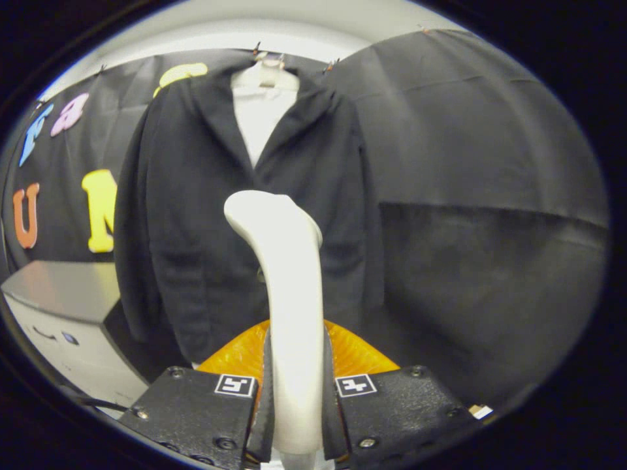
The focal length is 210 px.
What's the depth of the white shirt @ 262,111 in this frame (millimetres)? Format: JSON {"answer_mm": 275}
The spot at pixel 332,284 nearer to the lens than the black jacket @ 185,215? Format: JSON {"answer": false}
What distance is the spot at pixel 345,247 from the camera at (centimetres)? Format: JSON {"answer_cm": 32.7}
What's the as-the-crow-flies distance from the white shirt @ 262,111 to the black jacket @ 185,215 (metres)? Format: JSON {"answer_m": 0.221}
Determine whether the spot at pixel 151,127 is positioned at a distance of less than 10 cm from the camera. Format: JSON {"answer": false}
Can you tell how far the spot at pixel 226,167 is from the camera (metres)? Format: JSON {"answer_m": 0.248}
